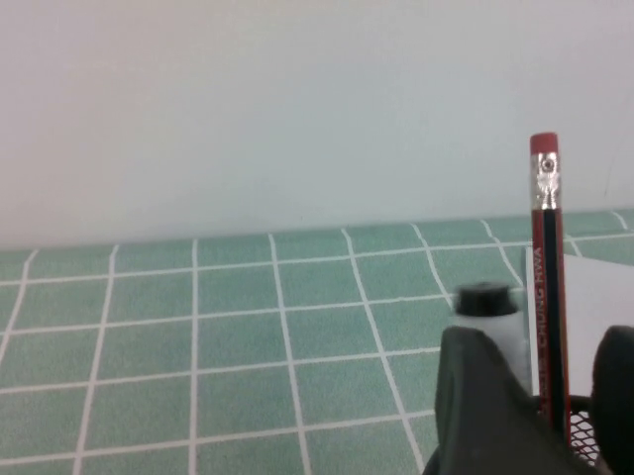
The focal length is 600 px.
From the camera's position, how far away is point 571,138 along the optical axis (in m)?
0.456

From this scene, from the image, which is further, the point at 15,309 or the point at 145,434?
the point at 15,309

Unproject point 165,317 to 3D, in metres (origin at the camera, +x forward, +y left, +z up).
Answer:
(0.387, 0.098, -0.047)

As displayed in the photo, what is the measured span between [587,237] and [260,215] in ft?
0.824

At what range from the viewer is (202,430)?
312 mm

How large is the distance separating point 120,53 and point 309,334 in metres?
0.211

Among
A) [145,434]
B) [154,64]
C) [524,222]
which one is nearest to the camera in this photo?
[145,434]

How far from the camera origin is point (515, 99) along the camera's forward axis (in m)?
0.431

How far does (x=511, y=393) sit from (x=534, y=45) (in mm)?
390

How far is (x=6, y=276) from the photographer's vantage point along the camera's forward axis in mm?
422

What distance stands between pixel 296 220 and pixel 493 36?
0.190 meters

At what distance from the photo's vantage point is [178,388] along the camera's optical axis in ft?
1.102

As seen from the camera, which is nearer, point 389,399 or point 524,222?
point 389,399

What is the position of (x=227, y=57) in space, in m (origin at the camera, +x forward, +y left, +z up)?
(0.388, 0.059, 0.119)

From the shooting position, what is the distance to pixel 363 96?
0.415 metres

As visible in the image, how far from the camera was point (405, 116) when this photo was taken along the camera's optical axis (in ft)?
1.404

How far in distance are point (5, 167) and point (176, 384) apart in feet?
0.662

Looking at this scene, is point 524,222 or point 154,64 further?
point 524,222

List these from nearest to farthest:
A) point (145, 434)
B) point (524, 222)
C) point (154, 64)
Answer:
point (145, 434) → point (154, 64) → point (524, 222)

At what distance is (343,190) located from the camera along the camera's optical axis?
457 mm

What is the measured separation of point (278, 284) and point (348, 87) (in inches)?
5.62

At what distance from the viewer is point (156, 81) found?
1.285 ft

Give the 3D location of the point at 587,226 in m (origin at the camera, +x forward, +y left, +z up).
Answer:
(0.479, -0.212, 0.014)
